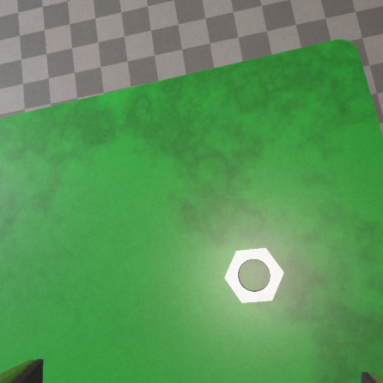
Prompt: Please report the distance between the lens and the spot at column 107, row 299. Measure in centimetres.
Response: Approx. 34.4 cm.

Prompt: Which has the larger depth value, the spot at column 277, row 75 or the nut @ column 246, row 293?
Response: The spot at column 277, row 75.

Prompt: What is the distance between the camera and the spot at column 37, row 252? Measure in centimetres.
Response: Approx. 36.1 cm.

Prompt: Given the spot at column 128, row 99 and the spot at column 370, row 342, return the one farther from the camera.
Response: The spot at column 128, row 99.

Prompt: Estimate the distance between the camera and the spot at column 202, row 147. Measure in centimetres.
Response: Approx. 35.6 cm.

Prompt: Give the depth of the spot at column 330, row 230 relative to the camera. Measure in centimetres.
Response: Approx. 32.7 cm.

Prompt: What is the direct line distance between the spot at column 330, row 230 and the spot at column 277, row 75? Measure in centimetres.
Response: Approx. 14.0 cm.

